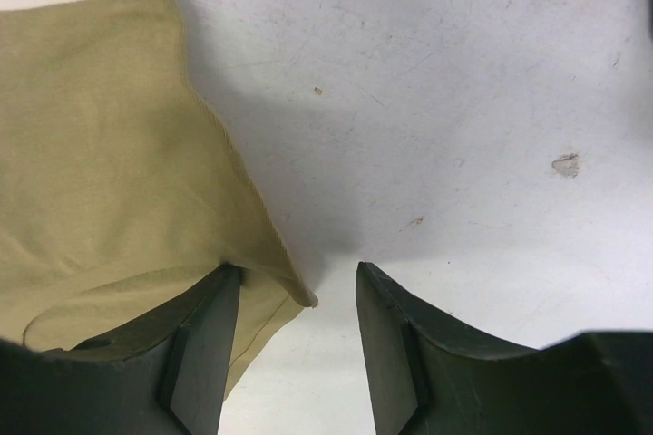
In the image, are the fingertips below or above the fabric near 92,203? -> below
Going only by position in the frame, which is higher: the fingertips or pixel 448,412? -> the fingertips
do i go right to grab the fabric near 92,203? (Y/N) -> N
